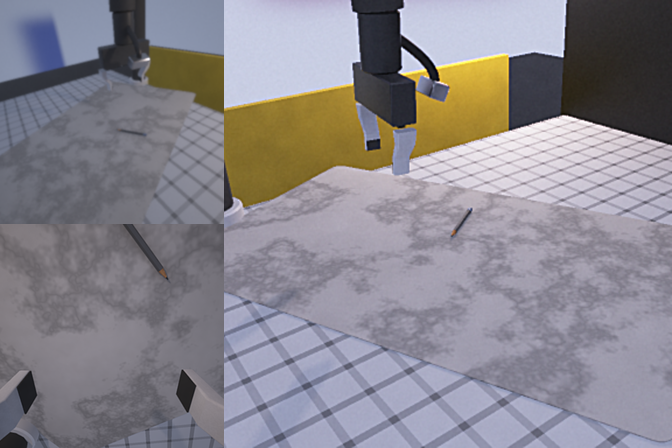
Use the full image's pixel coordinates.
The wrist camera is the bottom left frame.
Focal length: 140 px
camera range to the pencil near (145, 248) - 15.7 cm
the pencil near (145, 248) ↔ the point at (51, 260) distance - 10.7 cm
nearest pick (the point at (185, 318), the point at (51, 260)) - the point at (51, 260)
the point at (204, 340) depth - 21.3 cm
